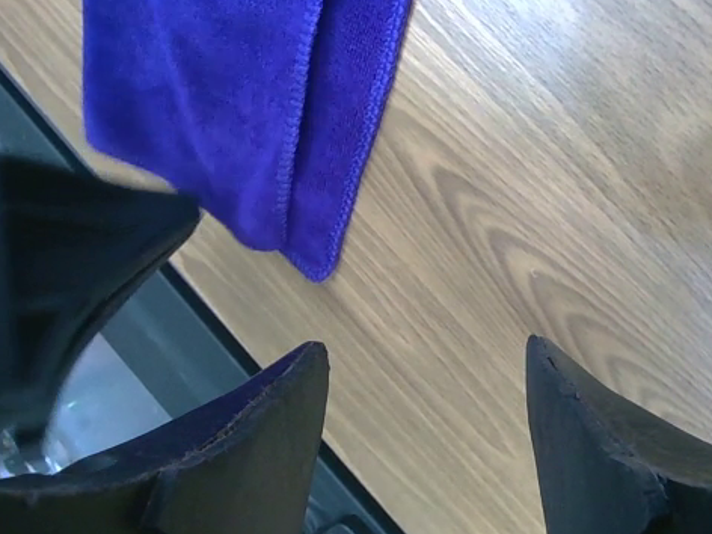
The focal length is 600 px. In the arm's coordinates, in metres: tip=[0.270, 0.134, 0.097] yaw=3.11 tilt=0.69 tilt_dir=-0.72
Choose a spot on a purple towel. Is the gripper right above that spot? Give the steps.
Purple towel: at (243, 30)
Where the gripper would land: (544, 253)
Gap right in the image ≈ -0.122 m
Gap up in the image ≈ 0.069 m
Image right, in the arm's axes = (cos(yaw), sin(yaw)) = (cos(3.11), sin(3.11)) = (-1.000, 0.032)
Image up, in the arm's axes = (-sin(yaw), cos(yaw)) = (-0.032, -1.000)
Move = gap right × image right + gap up × image up = -0.122 × (-1.000, 0.032) + 0.069 × (-0.032, -1.000) = (0.120, -0.073) m
Target = tip + move = (0.270, 0.134) + (0.120, -0.073) = (0.390, 0.061) m
Length of the move = √(0.120² + (-0.073)²) = 0.140 m
Lined up (within 0.02 m)? 0.140 ≥ 0.02, so no
